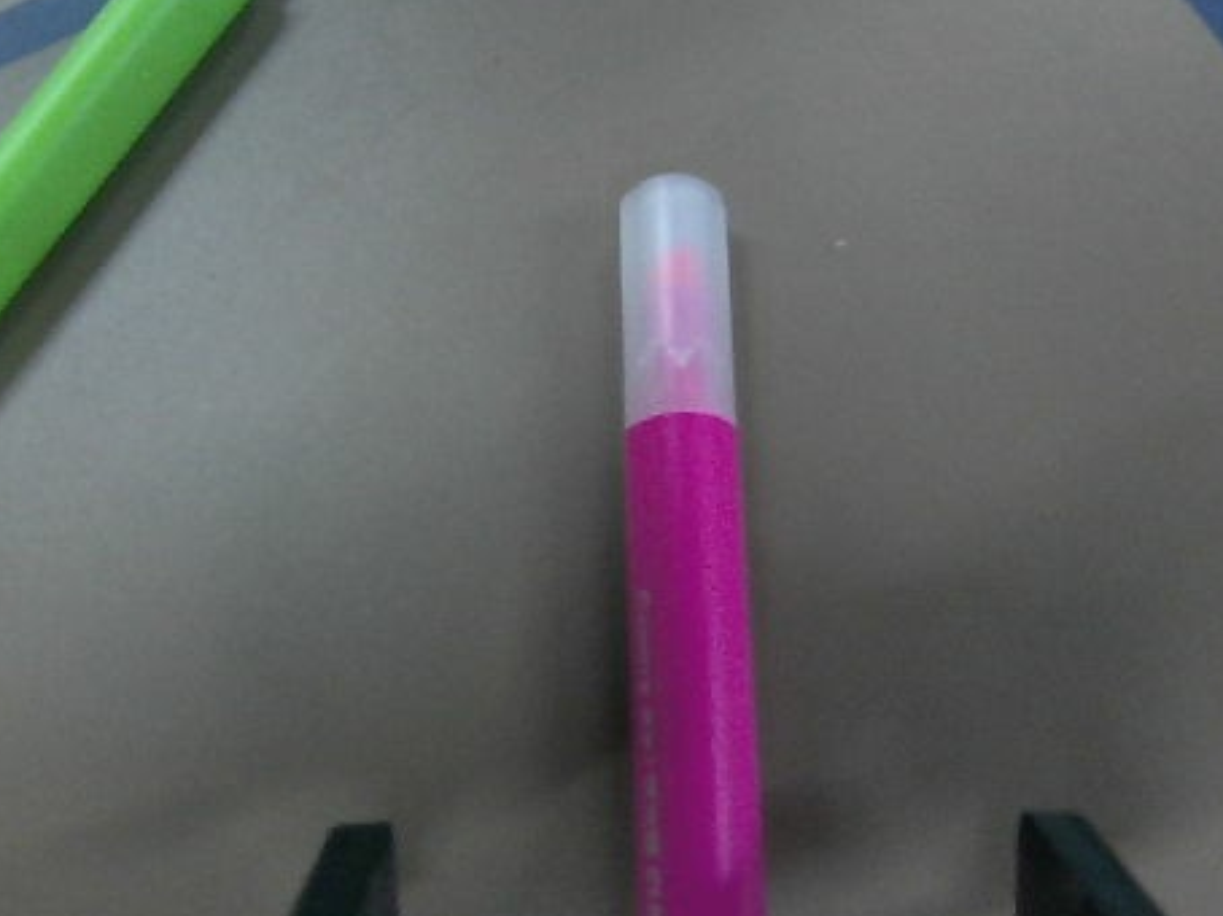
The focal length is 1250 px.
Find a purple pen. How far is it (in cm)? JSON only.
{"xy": [690, 645], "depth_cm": 15.9}
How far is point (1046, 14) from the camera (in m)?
0.20
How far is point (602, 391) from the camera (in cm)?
18.3
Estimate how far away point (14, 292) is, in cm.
18.6
